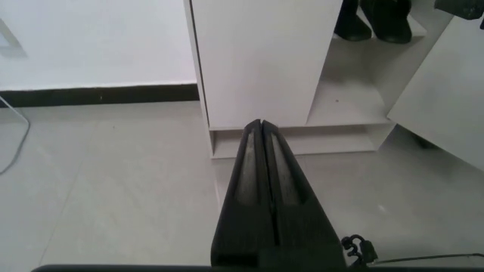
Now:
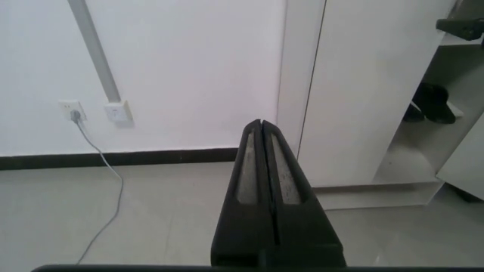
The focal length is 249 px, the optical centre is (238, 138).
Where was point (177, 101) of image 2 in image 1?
[69, 21]
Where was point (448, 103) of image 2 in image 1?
[408, 17]
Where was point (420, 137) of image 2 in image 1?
[378, 70]
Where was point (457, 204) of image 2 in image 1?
[414, 151]
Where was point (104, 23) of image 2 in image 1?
out of view
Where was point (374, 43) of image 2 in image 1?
out of view
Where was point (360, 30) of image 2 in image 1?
out of view
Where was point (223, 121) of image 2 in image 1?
[137, 50]
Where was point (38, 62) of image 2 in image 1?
out of view
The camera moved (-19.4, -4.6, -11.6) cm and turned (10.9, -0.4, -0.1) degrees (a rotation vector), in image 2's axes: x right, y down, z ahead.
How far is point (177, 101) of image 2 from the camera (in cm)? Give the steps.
Same point in image 1: (69, 21)
Lens distortion: small
With the camera's turn undone = (69, 21) rotated by (-10.9, 0.4, 0.1) degrees = (83, 75)
Parallax in x = 83 - 177 = -94 px
Pixels from centre = 83 - 238 = -155 px
Depth = (focal length · move right - pixels from centre · move ahead) / parallax = (249 · (-19.4) - (-155) · (-11.6)) / (-94) = (-4830.6 - 1798) / (-94) = -6628.6 / (-94) = 70.5 cm
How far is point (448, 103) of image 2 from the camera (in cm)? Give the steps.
Same point in image 1: (408, 17)
Lens distortion: small
With the camera's turn undone = (408, 17) rotated by (-10.9, 0.4, 0.1) degrees = (399, 71)
Parallax in x = 399 - 448 = -49 px
Pixels from centre = 399 - 238 = 161 px
Depth = (focal length · move right - pixels from centre · move ahead) / parallax = (249 · (-19.4) - 161 · (-11.6)) / (-49) = (-4830.6 - (-1867.6)) / (-49) = -2963 / (-49) = 60.5 cm
